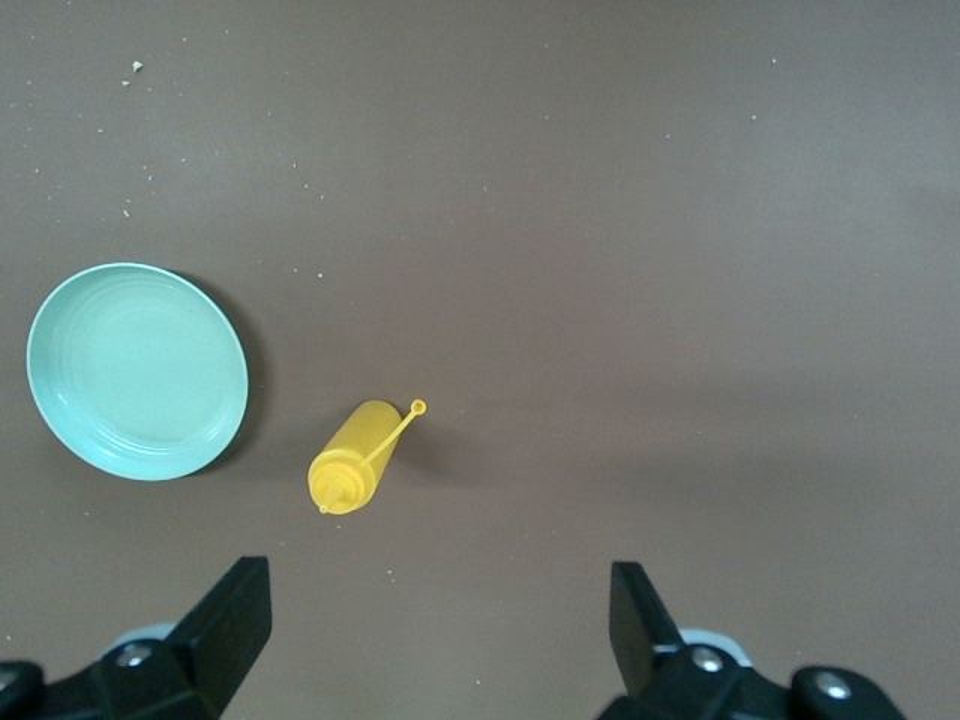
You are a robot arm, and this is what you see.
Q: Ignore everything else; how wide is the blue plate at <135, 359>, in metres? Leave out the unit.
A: 0.198
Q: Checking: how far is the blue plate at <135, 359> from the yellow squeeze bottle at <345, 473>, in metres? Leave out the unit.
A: 0.278
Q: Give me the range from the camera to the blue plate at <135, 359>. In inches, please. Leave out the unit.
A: 20.9
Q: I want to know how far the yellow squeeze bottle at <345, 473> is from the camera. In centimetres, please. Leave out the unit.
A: 39.1
